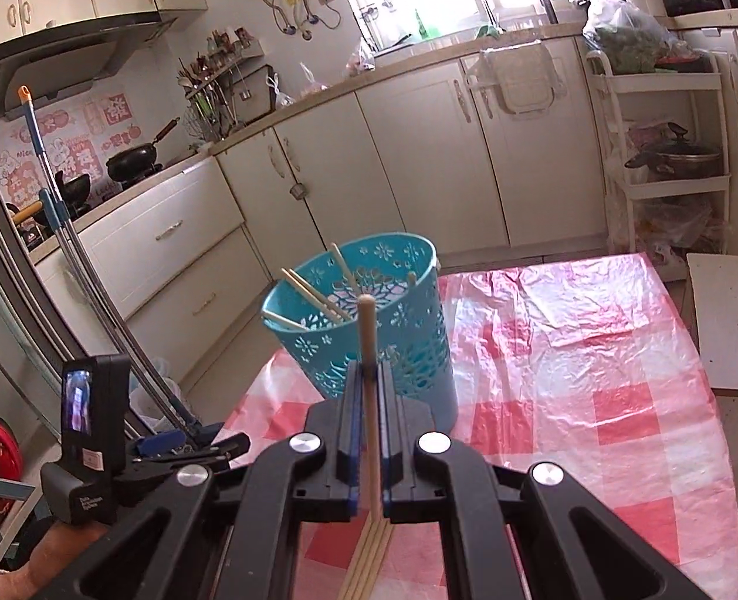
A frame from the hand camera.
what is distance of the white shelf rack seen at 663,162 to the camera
The white shelf rack seen at 663,162 sits about 25.1 inches away.
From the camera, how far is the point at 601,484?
About 7.7 inches from the camera.
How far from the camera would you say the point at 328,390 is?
Its depth is about 9.9 inches.
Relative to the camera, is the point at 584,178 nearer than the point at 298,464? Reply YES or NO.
NO.
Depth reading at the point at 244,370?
Its depth is about 51.0 inches.
